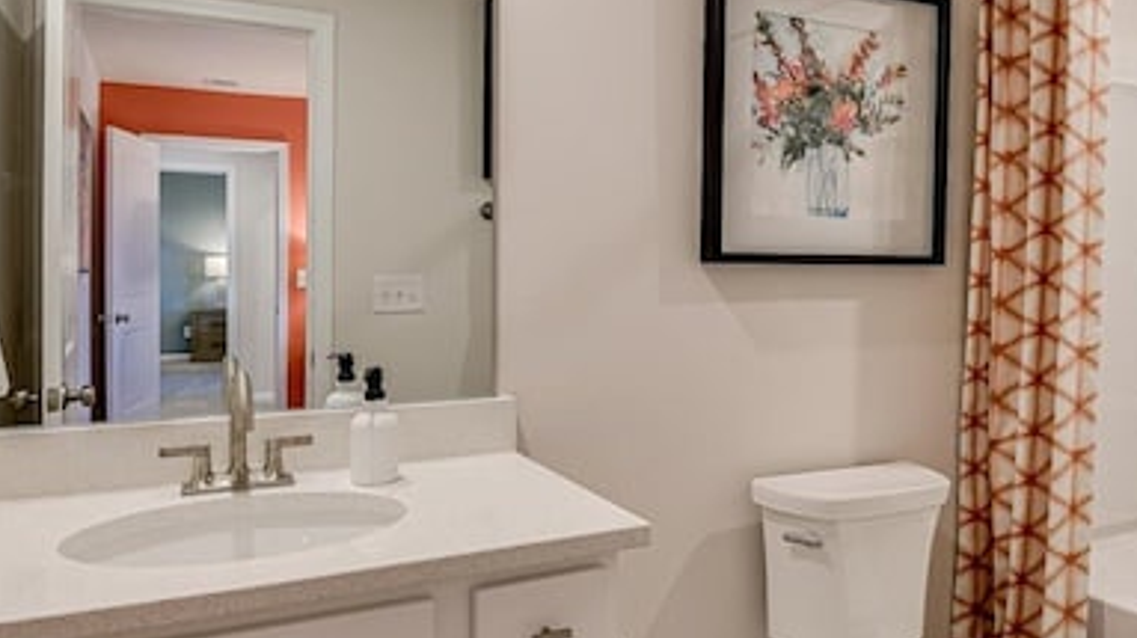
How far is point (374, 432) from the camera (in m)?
1.529
